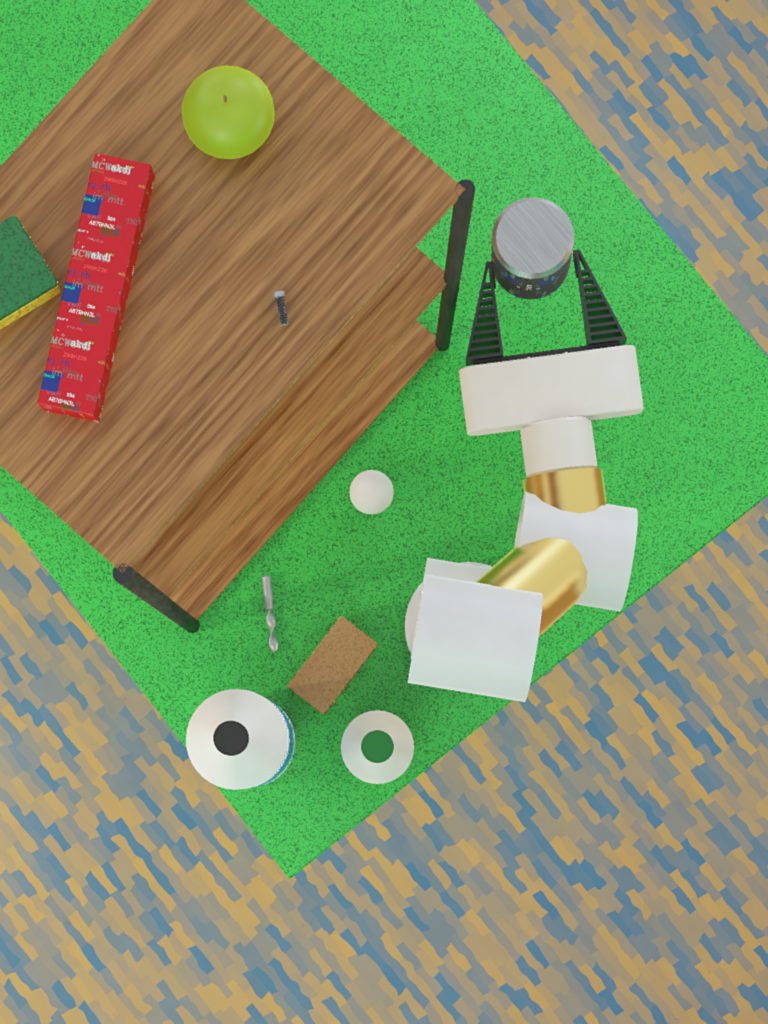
Work out how far the box seen at x=96, y=288 is from the camera's viewpoint. I need it in metres.
1.68 metres
Checking: how far is the can seen at x=532, y=248 from my camera right now in metres?
2.11 metres
Quick one: how much further out is the surface at x=313, y=674 than the surface at x=119, y=70 in metres?
0.56 metres
How much distance separates the camera from the bolt seen at x=281, y=306 in metres?
1.70 metres
Along the viewing direction, how far away is the surface at x=349, y=749 in metres?
2.18 metres
What's the distance from my viewpoint to the surface at x=637, y=234 in metres?
2.37 metres
From where this photo was taken, how far away is the surface at x=407, y=356 in metres?
2.34 metres
